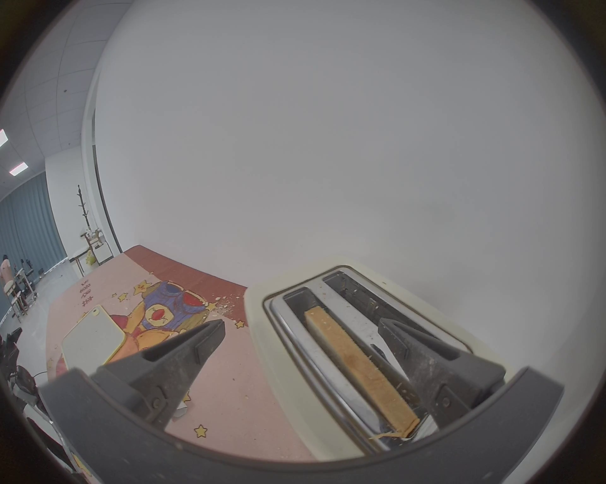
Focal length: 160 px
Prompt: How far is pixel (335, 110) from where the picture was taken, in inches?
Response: Depth: 6.5 inches.

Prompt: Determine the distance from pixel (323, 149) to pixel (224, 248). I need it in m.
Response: My estimate is 0.286 meters.

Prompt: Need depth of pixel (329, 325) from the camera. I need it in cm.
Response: Depth: 10.9 centimeters.

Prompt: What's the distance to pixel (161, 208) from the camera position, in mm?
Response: Roughly 400 millimeters.

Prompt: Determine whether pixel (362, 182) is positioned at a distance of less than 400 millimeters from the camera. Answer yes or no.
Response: yes

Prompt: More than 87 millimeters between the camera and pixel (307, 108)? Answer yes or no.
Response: yes

